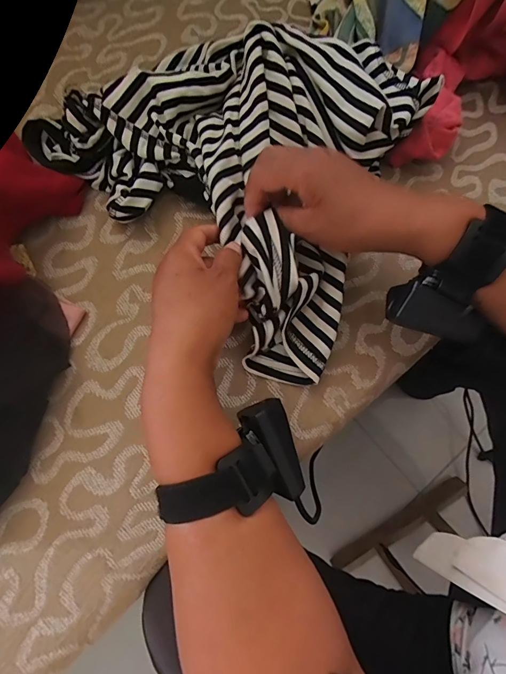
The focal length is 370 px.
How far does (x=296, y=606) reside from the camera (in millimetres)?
205

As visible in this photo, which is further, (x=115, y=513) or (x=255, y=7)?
(x=255, y=7)

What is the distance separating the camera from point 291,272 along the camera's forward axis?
0.304 m

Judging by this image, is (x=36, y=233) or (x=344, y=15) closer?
(x=36, y=233)

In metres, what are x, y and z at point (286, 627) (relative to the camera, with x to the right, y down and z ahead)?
(0.018, 0.154, 0.196)

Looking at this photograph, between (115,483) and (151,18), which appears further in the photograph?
(151,18)

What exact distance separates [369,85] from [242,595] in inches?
16.06

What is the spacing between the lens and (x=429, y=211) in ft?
0.859

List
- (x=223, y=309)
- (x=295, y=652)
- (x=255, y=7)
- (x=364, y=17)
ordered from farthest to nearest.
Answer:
1. (x=255, y=7)
2. (x=364, y=17)
3. (x=223, y=309)
4. (x=295, y=652)

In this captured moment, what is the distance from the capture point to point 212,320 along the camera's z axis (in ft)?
0.796

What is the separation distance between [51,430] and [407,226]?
13.08 inches

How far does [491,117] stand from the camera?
0.446 m

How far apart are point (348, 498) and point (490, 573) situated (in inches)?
21.87

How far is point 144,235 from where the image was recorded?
0.371 m

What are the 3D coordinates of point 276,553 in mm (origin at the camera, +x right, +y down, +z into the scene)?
(14, 125, 214)

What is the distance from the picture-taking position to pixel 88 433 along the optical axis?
12.68 inches

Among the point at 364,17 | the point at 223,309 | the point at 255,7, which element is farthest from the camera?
the point at 255,7

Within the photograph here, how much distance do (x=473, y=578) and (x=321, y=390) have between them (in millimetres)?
175

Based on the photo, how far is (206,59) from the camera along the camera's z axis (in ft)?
1.300

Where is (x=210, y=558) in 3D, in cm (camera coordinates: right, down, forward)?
(-2.3, 12.0, 20.1)

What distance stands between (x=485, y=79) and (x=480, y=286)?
13.71 inches

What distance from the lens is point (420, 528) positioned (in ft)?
2.272

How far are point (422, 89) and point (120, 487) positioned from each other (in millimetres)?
457
